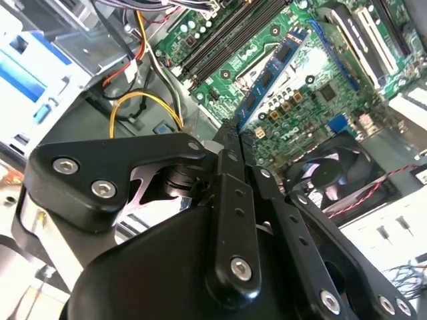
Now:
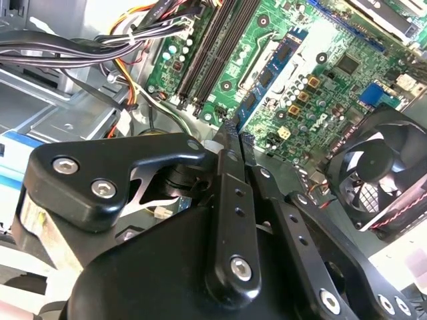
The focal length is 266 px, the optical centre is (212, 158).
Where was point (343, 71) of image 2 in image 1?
[322, 96]
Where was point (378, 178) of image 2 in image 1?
[326, 186]
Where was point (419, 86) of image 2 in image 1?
[374, 127]
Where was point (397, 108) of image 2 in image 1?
[355, 138]
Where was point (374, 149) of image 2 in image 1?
[329, 164]
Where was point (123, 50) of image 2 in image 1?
[153, 6]
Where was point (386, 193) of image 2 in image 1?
[328, 199]
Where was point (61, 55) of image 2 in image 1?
out of view
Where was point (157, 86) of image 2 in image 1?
[164, 52]
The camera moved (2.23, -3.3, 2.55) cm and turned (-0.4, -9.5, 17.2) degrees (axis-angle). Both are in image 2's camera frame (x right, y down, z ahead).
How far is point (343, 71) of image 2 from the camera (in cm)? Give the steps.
Same point in image 1: (322, 96)
Lens distortion: small
Without the rotation = (322, 96) rotated by (0.4, 9.5, -17.2) degrees = (351, 50)
Disparity in y = 50 − 71 = -21 px
Pixels from centre = 50 − 158 = -108 px
Depth = (focal length × move down − pixels from centre × move ahead) / disparity = (266 × (-3.3) − (-108) × 2.55) / (-21) = (-877.8 − (-275.4)) / (-21) = -602.4 / (-21) = 28.7 cm
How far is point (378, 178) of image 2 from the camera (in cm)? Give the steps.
Same point in image 1: (326, 186)
Lens distortion: small
Without the rotation = (326, 186) rotated by (0.4, 9.5, -17.2) degrees = (385, 141)
Disparity in y = 141 − 178 = -37 px
Pixels from centre = 141 − 158 = -17 px
Depth = (focal length × move down − pixels from centre × move ahead) / disparity = (266 × (-3.3) − (-17) × 2.55) / (-37) = (-877.8 − (-43.35)) / (-37) = -834.45 / (-37) = 22.6 cm
